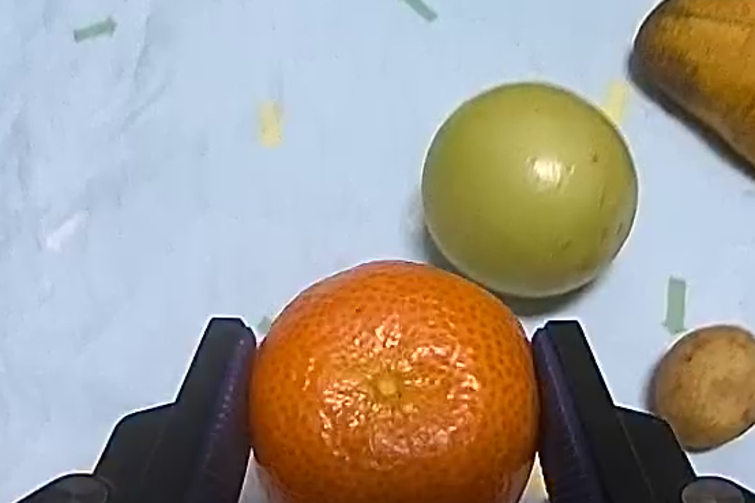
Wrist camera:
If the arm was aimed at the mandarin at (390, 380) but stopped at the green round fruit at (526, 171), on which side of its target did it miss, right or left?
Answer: right
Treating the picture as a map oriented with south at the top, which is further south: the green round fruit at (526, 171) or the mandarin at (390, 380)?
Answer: the green round fruit
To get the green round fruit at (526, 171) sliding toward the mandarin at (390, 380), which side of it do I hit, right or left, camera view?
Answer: right
